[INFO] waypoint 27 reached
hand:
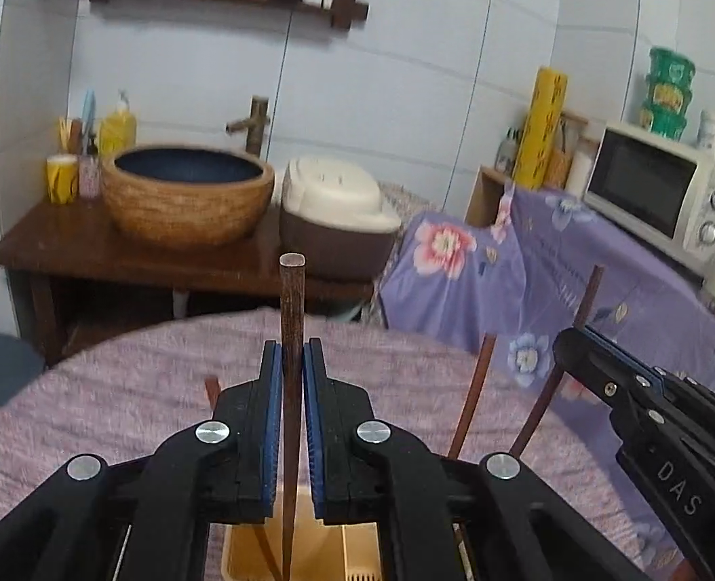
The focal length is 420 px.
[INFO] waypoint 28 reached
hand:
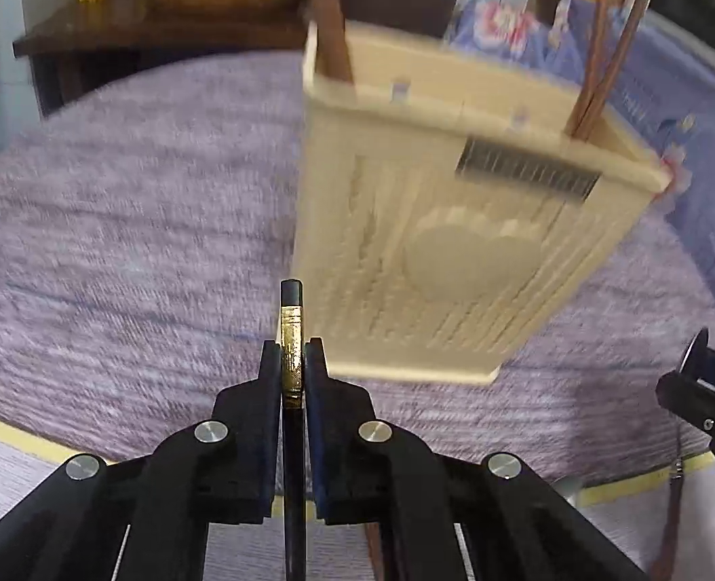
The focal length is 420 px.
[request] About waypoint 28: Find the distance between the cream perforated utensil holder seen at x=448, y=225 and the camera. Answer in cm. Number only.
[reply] 13.8
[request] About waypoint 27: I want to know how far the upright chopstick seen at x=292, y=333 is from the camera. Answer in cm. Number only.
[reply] 11.7
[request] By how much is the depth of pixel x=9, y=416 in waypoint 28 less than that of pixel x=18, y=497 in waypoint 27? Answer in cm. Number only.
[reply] 10.8
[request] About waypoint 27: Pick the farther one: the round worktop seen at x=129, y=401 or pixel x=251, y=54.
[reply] pixel x=251, y=54
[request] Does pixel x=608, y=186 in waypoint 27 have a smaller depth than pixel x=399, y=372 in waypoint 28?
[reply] no
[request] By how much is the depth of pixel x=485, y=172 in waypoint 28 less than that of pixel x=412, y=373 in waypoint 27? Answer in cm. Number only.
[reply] 48.3
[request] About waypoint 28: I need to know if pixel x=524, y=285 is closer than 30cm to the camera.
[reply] yes
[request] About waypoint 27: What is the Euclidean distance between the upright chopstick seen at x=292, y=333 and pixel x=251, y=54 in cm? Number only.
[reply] 106.5
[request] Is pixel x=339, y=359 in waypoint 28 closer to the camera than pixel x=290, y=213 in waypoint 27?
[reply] yes
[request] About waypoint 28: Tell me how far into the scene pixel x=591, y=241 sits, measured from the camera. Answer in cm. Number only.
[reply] 14.7
